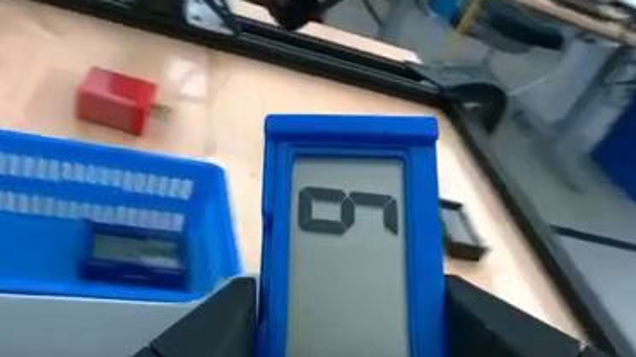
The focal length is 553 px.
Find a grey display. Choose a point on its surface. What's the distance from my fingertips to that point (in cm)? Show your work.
Where the fingertips would meet: pixel (342, 299), depth: about 10.9 cm
Grey display: pixel (351, 279), depth: about 9.6 cm
Ahead = object depth - fingertip depth = 9.6 - 10.9 = -1.3 cm
Right of the fingertips: about 0.0 cm
Down from the fingertips: about -0.6 cm
Straight-line distance = sqrt(ahead^2 + right^2 + down^2) = sqrt((-1.3)^2 + 0.0^2 + (-0.6)^2) = 1.4 cm
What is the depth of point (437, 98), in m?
0.678
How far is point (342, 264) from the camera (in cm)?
9.7
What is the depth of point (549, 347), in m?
0.073
